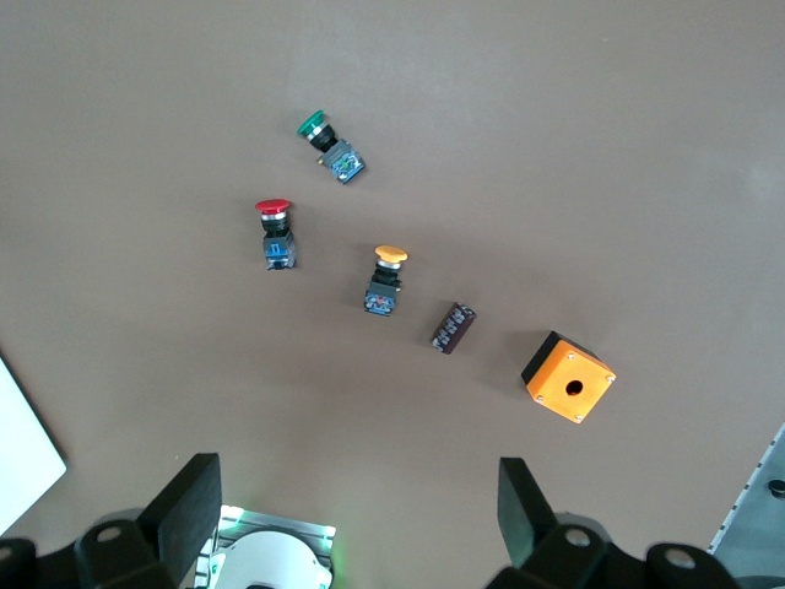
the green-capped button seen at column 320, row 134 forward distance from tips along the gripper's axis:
14.9 inches.
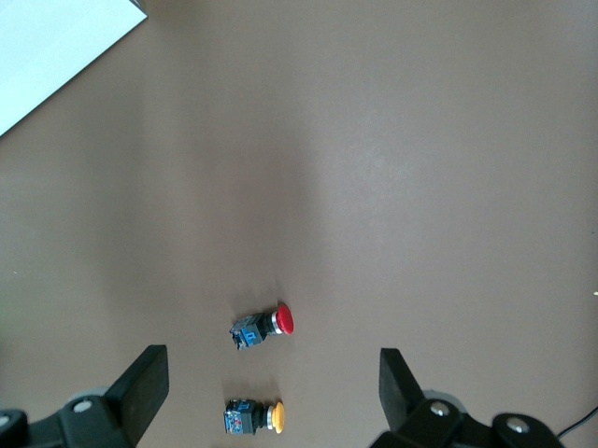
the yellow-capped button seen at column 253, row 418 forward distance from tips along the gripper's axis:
12.2 inches.
